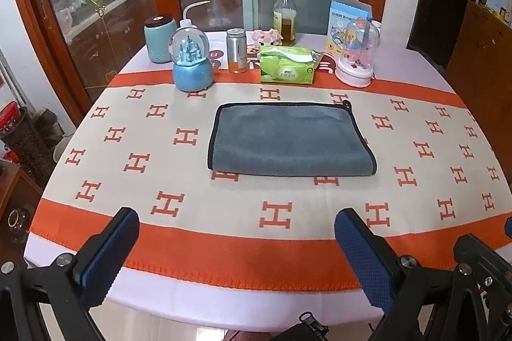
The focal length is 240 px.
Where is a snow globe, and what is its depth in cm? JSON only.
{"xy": [192, 62], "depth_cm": 52.3}
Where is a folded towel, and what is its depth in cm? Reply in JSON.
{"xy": [290, 141], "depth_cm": 43.2}
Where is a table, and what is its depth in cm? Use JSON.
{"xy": [274, 252], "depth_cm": 30.8}
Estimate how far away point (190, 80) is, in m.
0.538
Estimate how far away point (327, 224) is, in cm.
33.0
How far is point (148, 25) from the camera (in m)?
0.609
